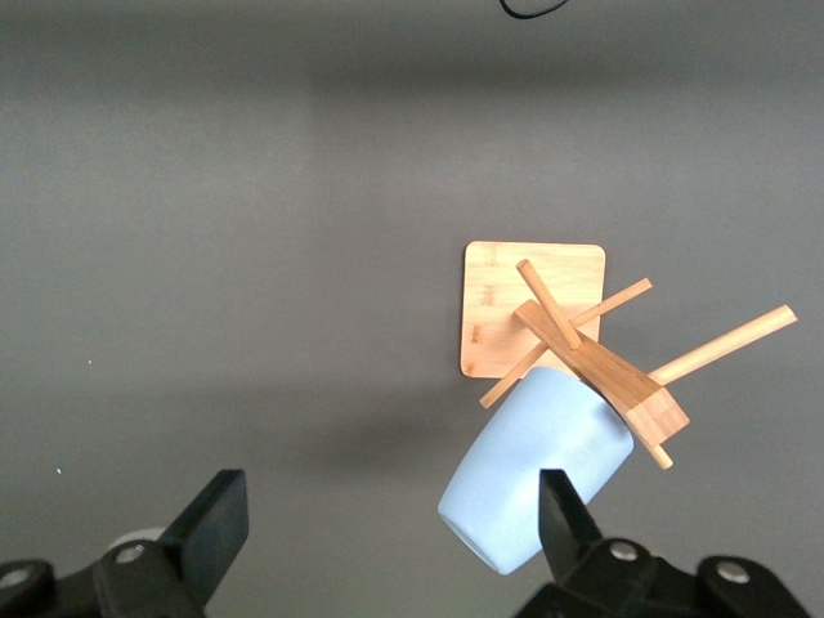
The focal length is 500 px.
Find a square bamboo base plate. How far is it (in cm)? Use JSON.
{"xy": [496, 341], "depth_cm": 59.0}
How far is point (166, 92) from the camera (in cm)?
55.9
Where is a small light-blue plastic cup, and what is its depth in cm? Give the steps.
Pixel: (554, 424)
Edges: (465, 542), (596, 394)
Apparent size = √((596 − 465)² + (542 − 394)²) = 198 px
True size ≈ 11.0 cm
Distance = focal length × true size ÷ apparent size = 500 × 11.0 ÷ 198 = 27.8 cm
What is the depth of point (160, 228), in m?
0.58
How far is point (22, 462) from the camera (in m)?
0.63
